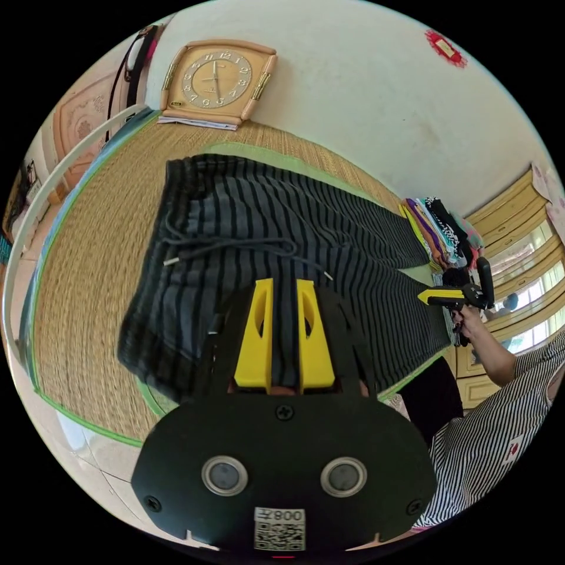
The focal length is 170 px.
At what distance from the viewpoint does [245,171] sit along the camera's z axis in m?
0.328

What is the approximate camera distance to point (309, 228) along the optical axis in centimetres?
32.9

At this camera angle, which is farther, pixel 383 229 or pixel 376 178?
pixel 376 178

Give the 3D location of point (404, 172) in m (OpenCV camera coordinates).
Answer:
(0.773, -0.740, 0.731)

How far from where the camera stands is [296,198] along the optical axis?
0.352m

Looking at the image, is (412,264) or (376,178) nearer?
(412,264)

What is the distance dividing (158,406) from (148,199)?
37.9 cm

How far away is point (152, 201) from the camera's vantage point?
0.248 metres

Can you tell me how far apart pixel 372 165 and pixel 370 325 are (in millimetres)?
953

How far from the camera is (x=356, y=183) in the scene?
0.644m

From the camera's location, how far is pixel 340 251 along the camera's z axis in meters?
0.336

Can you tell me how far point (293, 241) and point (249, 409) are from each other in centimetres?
29.0

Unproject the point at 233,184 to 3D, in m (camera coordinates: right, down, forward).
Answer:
(-0.103, -0.212, 0.292)

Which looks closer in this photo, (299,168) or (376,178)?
(299,168)

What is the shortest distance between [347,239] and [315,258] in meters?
0.123

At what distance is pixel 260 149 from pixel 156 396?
684 mm

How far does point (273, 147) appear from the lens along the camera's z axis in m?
0.472

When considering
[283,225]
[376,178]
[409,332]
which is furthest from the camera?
[376,178]

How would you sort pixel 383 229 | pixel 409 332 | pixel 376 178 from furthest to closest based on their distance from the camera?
1. pixel 376 178
2. pixel 383 229
3. pixel 409 332

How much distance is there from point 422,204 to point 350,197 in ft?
2.146

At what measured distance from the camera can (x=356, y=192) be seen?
60.5cm

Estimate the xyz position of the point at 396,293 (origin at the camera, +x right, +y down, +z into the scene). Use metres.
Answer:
(0.342, 0.020, 0.433)

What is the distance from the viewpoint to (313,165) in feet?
1.731
